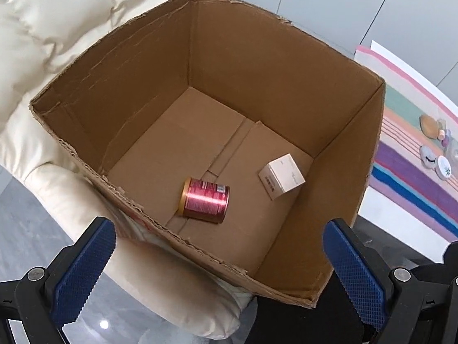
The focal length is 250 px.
In camera coordinates, the red metallic can has a depth of 33.5 cm.
From where the picture was taken, the open cardboard box is about 30.3 cm away.
The width of the red metallic can is 6.5 cm.
The camera is separated from the cream padded chair by 26.7 cm.
A grasp on the small white carton requires a jaw opening of about 6.0 cm.
